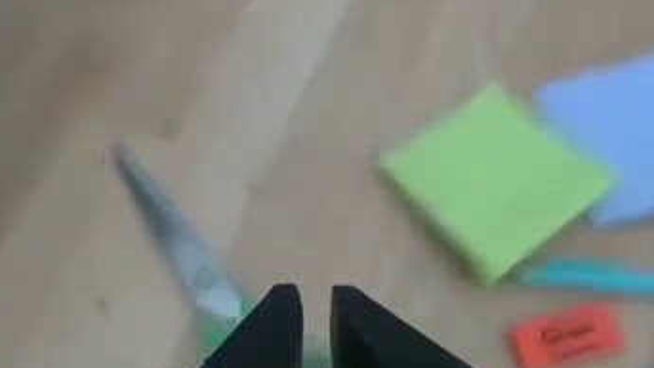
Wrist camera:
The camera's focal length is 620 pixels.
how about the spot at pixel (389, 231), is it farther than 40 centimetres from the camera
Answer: No
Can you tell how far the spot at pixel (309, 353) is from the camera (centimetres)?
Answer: Around 25.5 centimetres
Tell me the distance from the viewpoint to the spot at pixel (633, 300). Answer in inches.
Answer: Around 11.1 inches
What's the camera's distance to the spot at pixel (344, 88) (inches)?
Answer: Around 12.2 inches
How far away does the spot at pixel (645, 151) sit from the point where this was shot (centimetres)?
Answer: Around 30.4 centimetres
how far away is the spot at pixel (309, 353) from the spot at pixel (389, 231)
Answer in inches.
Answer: Around 2.6 inches
